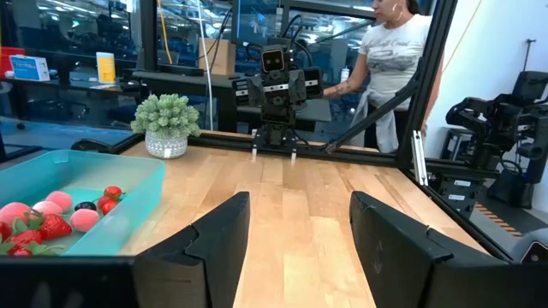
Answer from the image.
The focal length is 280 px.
the small dark berry at x=84, y=206 L-R distance from jaws: left: 0.28 meters
wrist cam up-down from the gripper axis to the small dark berry at x=84, y=206: down: 0.14 meters
fingertips to the small dark berry at x=84, y=206 along approach axis: 0.24 meters
